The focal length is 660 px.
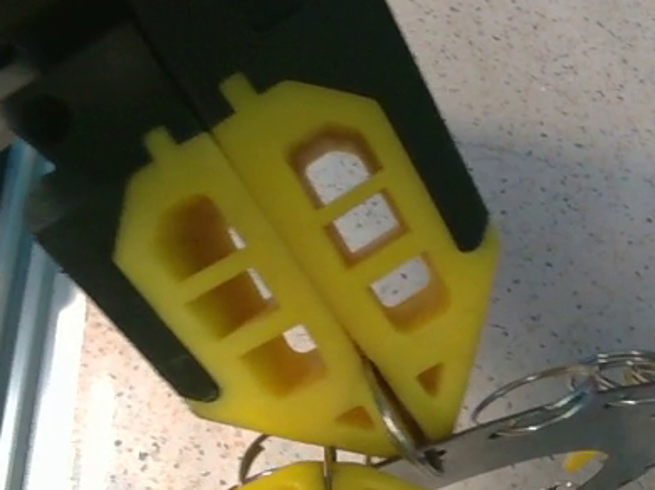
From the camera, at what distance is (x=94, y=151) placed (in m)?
0.084

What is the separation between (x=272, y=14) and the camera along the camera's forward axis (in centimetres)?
7.9

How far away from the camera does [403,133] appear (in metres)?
0.086

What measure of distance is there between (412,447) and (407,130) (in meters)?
0.050

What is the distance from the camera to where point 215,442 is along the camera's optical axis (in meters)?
0.270

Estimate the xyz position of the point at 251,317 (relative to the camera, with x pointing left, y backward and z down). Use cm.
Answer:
(1.1, -9.4, 1.0)

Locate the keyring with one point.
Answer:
(570, 435)

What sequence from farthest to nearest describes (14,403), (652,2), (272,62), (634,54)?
(652,2)
(634,54)
(14,403)
(272,62)

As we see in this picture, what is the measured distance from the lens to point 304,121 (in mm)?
84

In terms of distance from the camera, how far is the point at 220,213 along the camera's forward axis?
0.292 feet

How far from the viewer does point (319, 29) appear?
0.080 m

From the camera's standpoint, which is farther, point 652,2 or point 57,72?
point 652,2

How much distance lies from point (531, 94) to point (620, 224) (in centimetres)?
9.3

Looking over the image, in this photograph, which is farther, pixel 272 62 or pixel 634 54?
pixel 634 54

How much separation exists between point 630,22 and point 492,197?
6.41 inches

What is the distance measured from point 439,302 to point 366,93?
0.033m

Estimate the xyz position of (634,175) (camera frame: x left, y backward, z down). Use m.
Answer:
(-0.156, -0.335, -0.035)

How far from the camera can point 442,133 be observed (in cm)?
8.7
